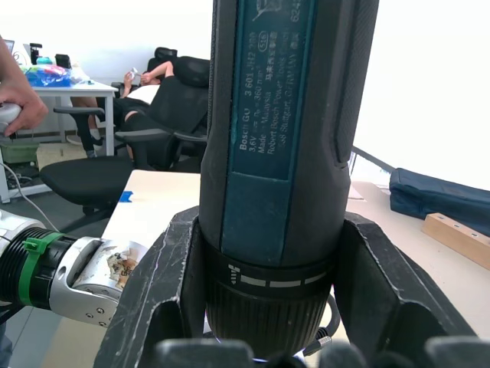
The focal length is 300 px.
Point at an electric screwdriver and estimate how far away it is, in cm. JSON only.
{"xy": [289, 59], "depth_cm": 5.7}
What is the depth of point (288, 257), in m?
0.069
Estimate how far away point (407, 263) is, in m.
0.063
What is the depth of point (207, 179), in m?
0.070
